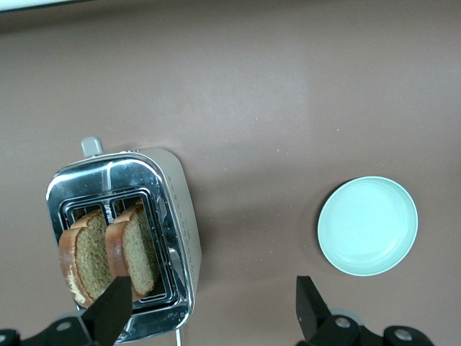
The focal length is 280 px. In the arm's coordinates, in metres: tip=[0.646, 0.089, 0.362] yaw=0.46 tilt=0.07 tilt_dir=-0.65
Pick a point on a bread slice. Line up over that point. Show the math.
Bread slice: at (130, 250)
Going straight down, the gripper lands at: (221, 179)
Gap right in the picture ≈ -0.106 m
Gap up in the picture ≈ -0.048 m
Picture right, in the arm's axes = (cos(yaw), sin(yaw)) = (cos(0.46), sin(0.46)) = (0.896, 0.444)
Picture up, in the arm's axes = (-sin(yaw), cos(yaw)) = (-0.444, 0.896)
Move = gap right × picture right + gap up × picture up = -0.106 × (0.896, 0.444) + (-0.048) × (-0.444, 0.896) = (-0.074, -0.090) m
Target = tip + move = (0.646, 0.089) + (-0.074, -0.090) = (0.572, -0.001) m
Length of the move = √((-0.074)² + (-0.090)²) = 0.117 m
Lined up to begin with (within 0.02 m)? 0.117 ≥ 0.02, so no
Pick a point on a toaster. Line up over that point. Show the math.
Toaster: at (109, 183)
Going straight down, the gripper lands at: (221, 179)
Gap right in the picture ≈ -0.133 m
Gap up in the picture ≈ 0.029 m
Picture right, in the arm's axes = (cos(yaw), sin(yaw)) = (cos(0.46), sin(0.46)) = (0.896, 0.444)
Picture up, in the arm's axes = (-sin(yaw), cos(yaw)) = (-0.444, 0.896)
Move = gap right × picture right + gap up × picture up = -0.133 × (0.896, 0.444) + 0.029 × (-0.444, 0.896) = (-0.132, -0.033) m
Target = tip + move = (0.646, 0.089) + (-0.132, -0.033) = (0.514, 0.056) m
Length of the move = √((-0.132)² + (-0.033)²) = 0.136 m
Lined up to begin with (within 0.02 m)? 0.136 ≥ 0.02, so no
